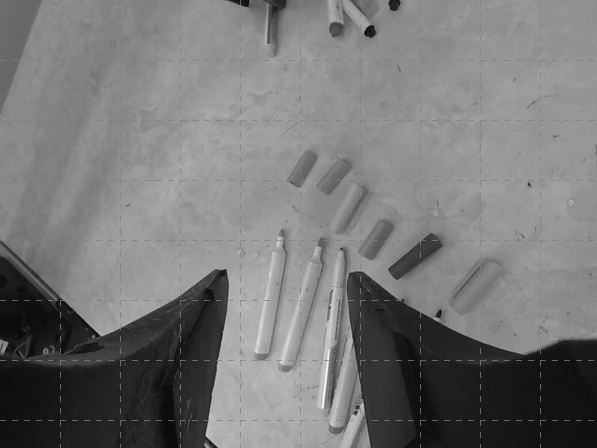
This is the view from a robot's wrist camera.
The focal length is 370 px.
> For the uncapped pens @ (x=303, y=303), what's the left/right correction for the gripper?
Estimate: 0.008 meters to the right.
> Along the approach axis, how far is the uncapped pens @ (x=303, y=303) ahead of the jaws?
0.061 meters or so.
